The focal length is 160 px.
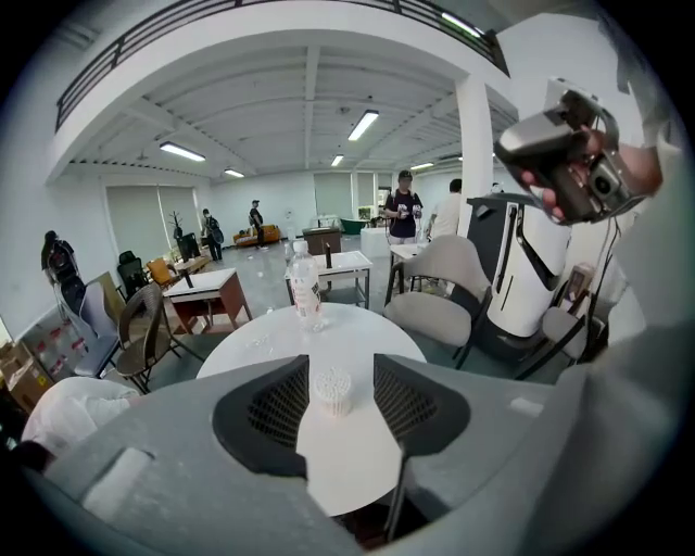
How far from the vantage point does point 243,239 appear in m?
5.54

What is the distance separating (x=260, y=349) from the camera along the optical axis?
357 mm

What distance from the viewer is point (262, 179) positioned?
16.734 feet

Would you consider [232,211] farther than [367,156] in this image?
Yes

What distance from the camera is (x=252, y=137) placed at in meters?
2.64

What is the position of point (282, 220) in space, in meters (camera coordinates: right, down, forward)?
(-2.242, -2.033, 5.762)

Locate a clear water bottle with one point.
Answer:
(305, 285)

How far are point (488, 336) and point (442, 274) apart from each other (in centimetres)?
60.6

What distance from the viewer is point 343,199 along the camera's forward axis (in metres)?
5.63

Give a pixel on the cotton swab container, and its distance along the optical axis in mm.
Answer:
[331, 391], 201 mm

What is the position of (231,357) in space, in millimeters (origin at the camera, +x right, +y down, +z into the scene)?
(-264, 196, 322)

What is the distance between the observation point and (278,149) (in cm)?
356.3

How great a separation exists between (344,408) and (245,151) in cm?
519.3

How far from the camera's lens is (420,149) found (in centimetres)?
385.8

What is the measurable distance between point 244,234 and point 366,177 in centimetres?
497.7

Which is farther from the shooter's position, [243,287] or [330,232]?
[330,232]

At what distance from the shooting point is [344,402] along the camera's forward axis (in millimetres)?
203

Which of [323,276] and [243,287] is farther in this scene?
[243,287]

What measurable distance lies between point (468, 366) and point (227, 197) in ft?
24.81
